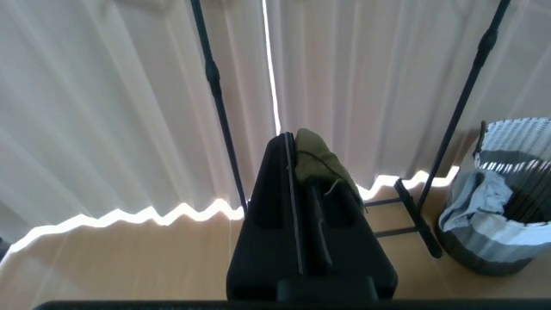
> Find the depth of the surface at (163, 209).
approximately 138.6 cm
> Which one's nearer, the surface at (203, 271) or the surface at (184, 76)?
the surface at (184, 76)
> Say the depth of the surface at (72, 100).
approximately 95.2 cm
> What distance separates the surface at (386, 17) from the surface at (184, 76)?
approximately 64.2 cm
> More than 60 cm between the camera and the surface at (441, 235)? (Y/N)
Y
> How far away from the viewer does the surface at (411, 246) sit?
approximately 116.3 cm
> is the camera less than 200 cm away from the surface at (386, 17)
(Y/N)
Y
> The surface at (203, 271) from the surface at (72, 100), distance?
approximately 80.8 cm
